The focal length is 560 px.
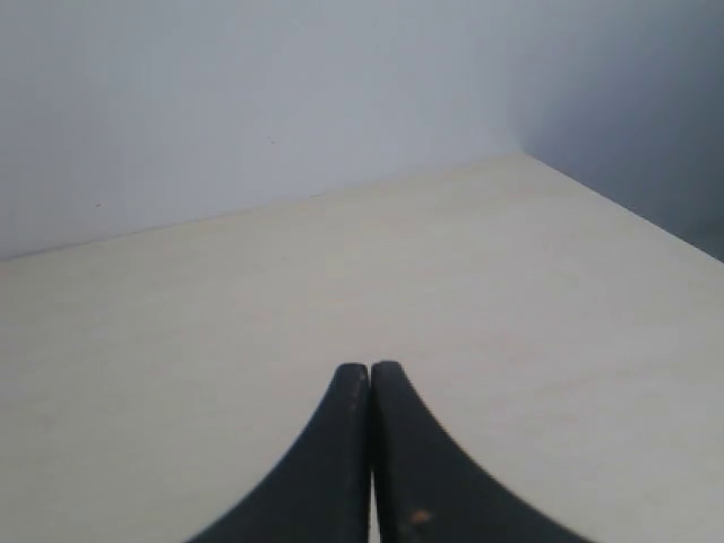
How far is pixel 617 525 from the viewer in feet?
0.956

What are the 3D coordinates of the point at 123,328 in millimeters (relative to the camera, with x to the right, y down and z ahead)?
(-207, 70, 492)

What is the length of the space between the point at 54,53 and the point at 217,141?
178 millimetres

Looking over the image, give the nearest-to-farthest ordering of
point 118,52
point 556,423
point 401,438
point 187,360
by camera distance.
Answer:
point 401,438, point 556,423, point 187,360, point 118,52

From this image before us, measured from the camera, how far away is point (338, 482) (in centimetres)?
7.4

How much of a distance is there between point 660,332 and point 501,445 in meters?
0.170

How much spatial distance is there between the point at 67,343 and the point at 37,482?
15.3cm

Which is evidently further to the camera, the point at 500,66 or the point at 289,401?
the point at 500,66

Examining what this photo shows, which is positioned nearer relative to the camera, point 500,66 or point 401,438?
point 401,438

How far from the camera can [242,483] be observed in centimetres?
33.7

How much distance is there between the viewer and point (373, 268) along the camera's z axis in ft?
1.776

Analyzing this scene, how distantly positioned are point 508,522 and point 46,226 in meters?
0.699

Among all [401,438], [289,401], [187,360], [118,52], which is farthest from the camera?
[118,52]

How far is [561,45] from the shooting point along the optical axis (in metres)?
0.684

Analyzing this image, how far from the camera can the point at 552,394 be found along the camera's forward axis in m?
0.375

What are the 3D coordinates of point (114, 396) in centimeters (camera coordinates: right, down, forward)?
(-18.1, 10.9, 41.6)

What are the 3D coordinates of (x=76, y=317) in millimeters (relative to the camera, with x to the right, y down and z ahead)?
(-260, 62, 516)

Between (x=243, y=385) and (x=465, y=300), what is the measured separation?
0.647 feet

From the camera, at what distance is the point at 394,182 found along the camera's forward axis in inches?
28.78

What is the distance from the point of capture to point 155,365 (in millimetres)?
443

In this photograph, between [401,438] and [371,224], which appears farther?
[371,224]

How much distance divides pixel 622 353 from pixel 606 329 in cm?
2.8

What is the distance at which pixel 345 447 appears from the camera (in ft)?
0.274
